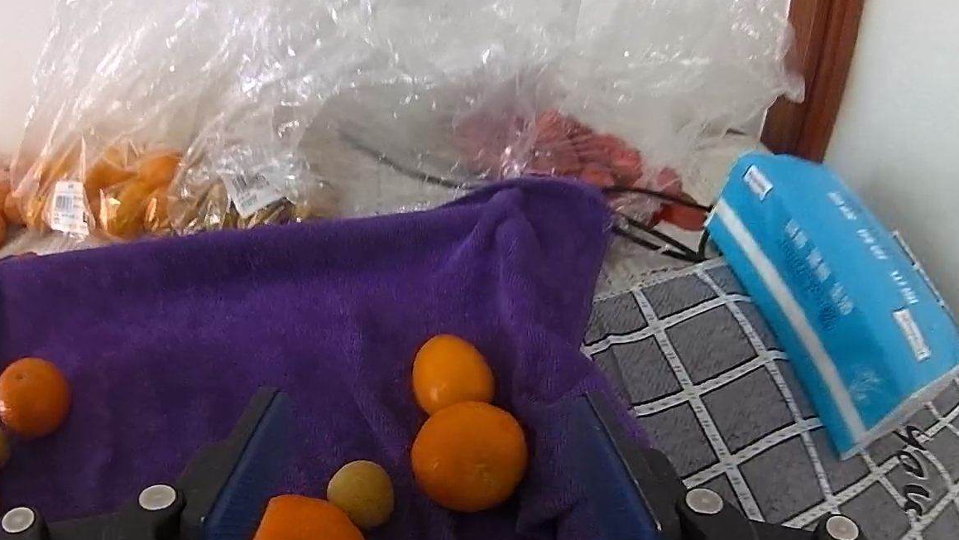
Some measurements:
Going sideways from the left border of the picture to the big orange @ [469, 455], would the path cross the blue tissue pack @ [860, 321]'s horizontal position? no
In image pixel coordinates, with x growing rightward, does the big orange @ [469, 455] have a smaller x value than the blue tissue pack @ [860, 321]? yes
